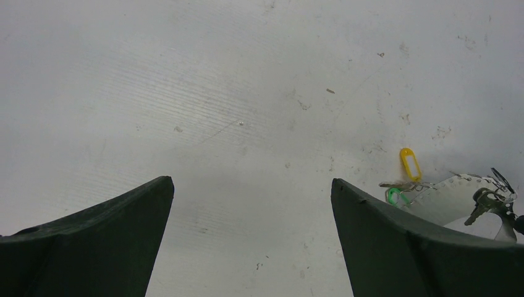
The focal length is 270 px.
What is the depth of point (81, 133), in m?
0.273
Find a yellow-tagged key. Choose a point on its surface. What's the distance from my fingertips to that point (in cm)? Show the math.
Where the fingertips would meet: at (251, 182), depth ≈ 14.9 cm
Yellow-tagged key: at (408, 158), depth ≈ 37.7 cm
Ahead = object depth − fingertip depth = 37.7 − 14.9 = 22.8 cm
Right of the fingertips ≈ 21.6 cm
Down from the fingertips ≈ -0.8 cm
Straight-line distance = √(ahead² + right² + down²) = √(22.8² + 21.6² + (-0.8)²) = 31.4 cm
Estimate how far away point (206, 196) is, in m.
0.309
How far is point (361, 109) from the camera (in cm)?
35.6
